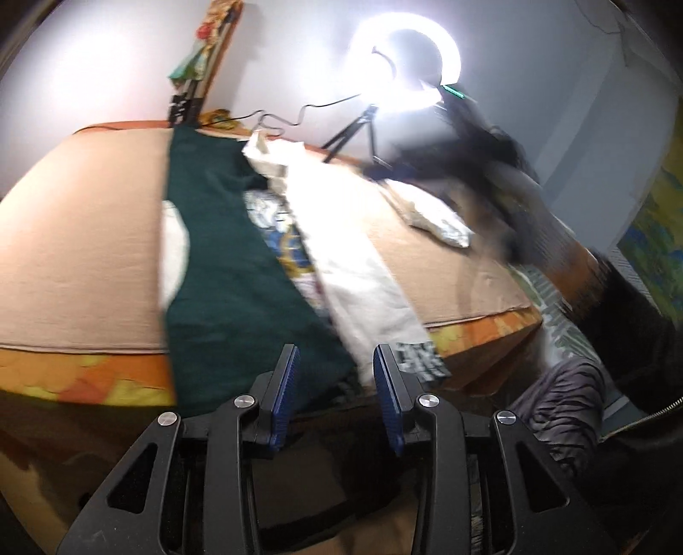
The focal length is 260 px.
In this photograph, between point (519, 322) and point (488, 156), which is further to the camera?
point (519, 322)

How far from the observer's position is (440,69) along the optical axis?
432 millimetres

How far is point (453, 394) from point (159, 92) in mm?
1084

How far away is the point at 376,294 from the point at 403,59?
556 millimetres

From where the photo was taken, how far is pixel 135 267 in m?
0.168

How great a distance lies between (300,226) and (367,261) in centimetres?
8.5

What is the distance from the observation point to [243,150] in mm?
392

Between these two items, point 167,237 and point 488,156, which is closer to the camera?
point 488,156

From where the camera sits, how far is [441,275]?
382 millimetres

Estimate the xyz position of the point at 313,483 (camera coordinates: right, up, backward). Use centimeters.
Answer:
(-3.9, -33.8, -34.4)

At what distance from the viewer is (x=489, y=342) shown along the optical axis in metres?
0.326

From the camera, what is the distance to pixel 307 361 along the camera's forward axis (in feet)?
0.582

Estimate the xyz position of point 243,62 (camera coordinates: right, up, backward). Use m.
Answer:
(-0.199, 0.464, -0.391)

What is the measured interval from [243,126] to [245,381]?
577mm

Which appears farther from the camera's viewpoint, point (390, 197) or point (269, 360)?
point (390, 197)

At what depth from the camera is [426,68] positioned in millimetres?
444

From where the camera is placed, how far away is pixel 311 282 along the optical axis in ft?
0.784

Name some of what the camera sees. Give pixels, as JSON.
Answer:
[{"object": "ring light", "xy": [410, 56]}]
